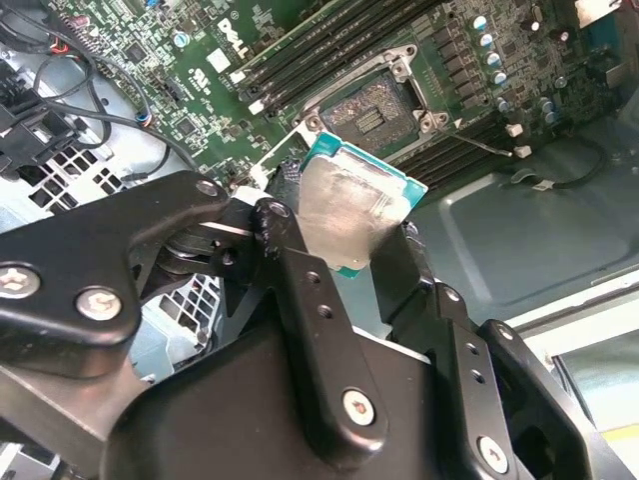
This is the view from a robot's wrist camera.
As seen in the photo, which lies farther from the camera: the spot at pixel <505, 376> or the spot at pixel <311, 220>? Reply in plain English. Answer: The more distant is the spot at pixel <311, 220>.
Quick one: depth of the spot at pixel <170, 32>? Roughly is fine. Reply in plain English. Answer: 27 centimetres or so.
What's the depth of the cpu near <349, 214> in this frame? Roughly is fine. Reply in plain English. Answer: The camera is 15 centimetres from the cpu near <349, 214>.
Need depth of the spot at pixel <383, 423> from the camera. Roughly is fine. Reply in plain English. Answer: Around 6 centimetres.
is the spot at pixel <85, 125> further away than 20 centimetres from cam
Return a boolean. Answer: True
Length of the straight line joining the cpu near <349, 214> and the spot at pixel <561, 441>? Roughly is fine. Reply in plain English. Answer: Just about 9 centimetres.
